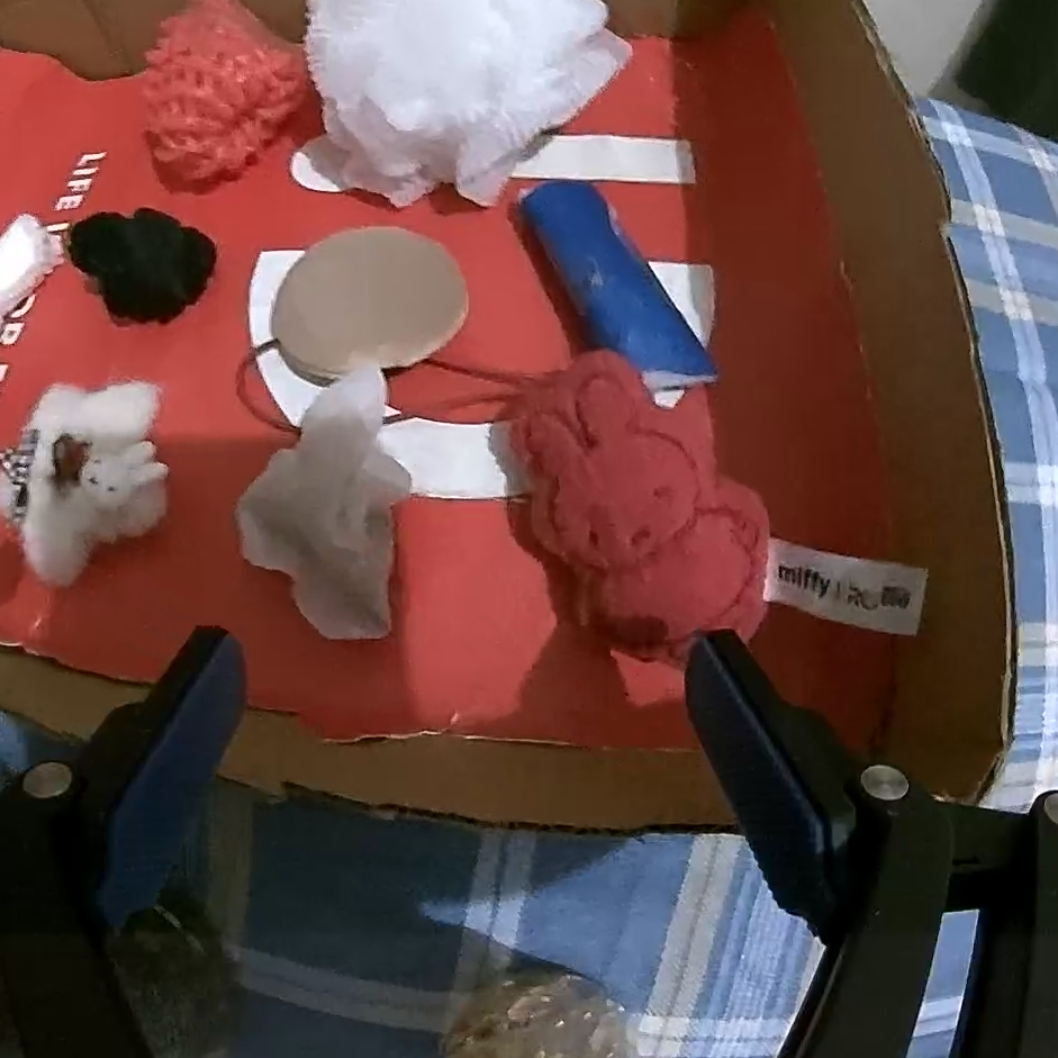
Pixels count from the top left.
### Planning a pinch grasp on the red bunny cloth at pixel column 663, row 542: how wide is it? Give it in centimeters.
4

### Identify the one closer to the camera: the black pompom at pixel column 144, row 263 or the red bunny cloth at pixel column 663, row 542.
red bunny cloth

